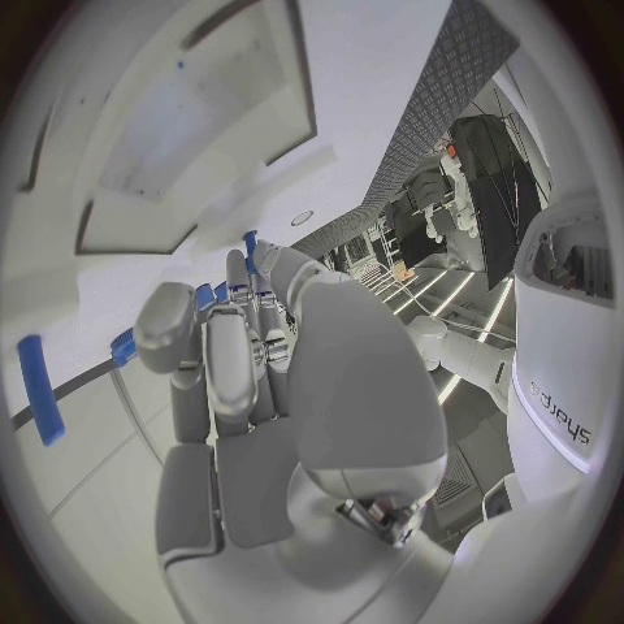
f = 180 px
[request] Please report the distance between the lens and point (360, 133). [millimeters] Digits only.
[reply] 81
[request] What's the distance to point (217, 272) from the camera position, in millimeters? Digits only.
[reply] 159
[request] Which of the two, point (380, 245) or point (376, 156), is further from the camera?
[reply] point (380, 245)
[request] Find the distance between point (238, 154) and the camera. [millimeters] Digits only.
[reply] 47
[request] Give me the depth of point (427, 185). [millimeters] Digits only.
[reply] 1112
[request] depth of point (412, 139)
[millimeters] Digits only.
[reply] 106
